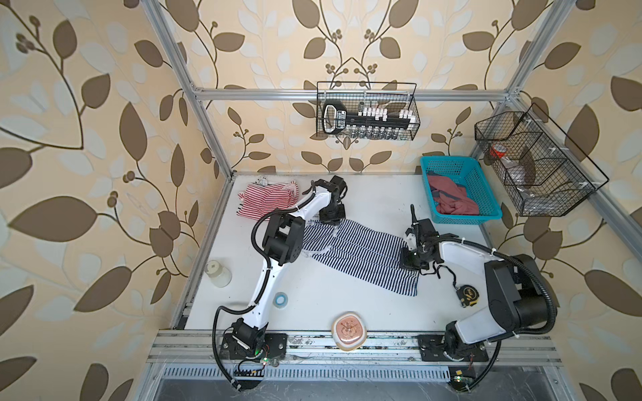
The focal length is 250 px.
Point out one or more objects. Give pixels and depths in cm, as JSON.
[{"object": "pink round dish", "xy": [349, 331], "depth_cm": 76.1}, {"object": "teal plastic laundry basket", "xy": [460, 192], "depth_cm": 113.3}, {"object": "pink red garment", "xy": [446, 204], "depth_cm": 105.8}, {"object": "aluminium base rail", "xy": [385, 357], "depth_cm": 74.6}]
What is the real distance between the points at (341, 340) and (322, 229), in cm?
41.6
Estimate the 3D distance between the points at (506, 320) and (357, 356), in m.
0.453
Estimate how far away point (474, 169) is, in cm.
113.3
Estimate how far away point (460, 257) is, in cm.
59.8
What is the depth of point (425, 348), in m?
0.749
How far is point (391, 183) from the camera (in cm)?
120.3
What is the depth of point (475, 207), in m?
1.051
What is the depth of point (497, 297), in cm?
47.5
